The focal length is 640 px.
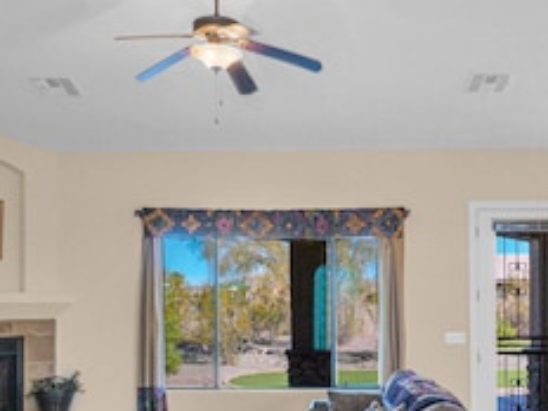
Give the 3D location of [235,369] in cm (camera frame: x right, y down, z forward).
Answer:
(-39, 171, 641)

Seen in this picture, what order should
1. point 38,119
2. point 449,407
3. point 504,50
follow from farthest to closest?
point 38,119 > point 504,50 > point 449,407

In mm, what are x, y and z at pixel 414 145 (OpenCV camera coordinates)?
(1409, -556, 6337)

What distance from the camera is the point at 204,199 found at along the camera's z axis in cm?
657

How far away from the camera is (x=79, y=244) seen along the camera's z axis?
260 inches

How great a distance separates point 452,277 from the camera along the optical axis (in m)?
6.19

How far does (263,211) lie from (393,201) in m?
1.31

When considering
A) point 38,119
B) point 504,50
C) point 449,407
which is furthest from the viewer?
point 38,119

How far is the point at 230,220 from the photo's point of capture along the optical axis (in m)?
6.42

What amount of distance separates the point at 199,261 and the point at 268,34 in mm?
2761

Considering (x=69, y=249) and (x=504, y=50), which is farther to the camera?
(x=69, y=249)

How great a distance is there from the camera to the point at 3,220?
6.44 meters

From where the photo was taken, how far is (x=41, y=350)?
6375 mm

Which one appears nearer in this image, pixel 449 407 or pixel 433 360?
pixel 449 407

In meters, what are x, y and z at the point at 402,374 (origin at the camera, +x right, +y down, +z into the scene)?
(0.94, 1.24, 4.42)

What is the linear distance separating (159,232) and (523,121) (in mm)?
3615

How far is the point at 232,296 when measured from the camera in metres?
6.55

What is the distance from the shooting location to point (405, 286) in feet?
20.3

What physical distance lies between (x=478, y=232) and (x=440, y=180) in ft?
2.11

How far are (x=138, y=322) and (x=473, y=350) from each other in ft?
11.1

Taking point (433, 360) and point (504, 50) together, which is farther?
point (433, 360)

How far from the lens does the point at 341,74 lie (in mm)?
5111

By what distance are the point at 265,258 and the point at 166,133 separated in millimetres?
1548
